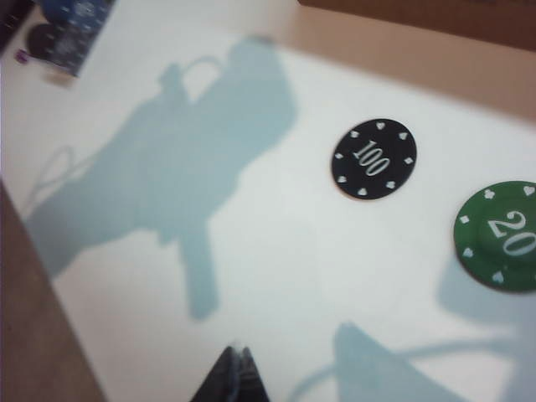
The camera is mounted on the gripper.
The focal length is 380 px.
Align with the black chip at [374, 158]: left or right?
Right.
How much further along its pointing direction must the tool tip go to reach the level of the black chip at [374, 158]?
Approximately 9.5 centimeters.
